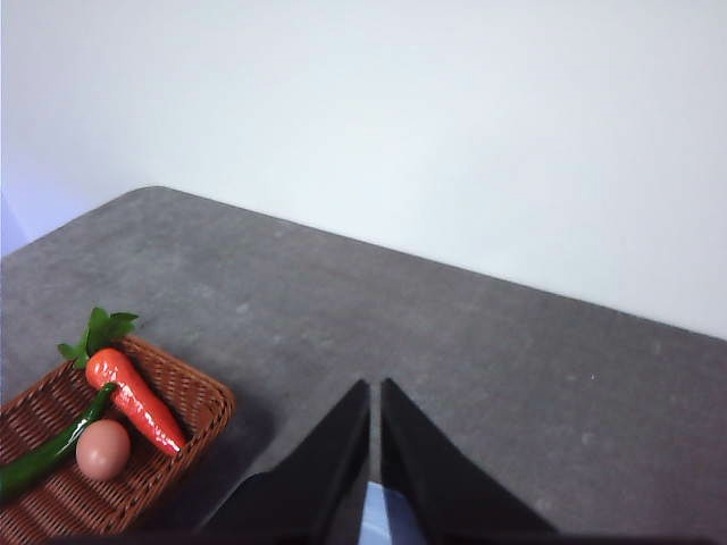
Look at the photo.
Report the depth value at the spot at pixel [390, 461]. I need it in mm. 96 millimetres
Need to know if the spot at pixel [518, 175] is further from the camera than the spot at pixel [661, 39]. True or false? true
I want the one farther from the camera, the spot at pixel [498, 462] or the spot at pixel [123, 178]. the spot at pixel [123, 178]
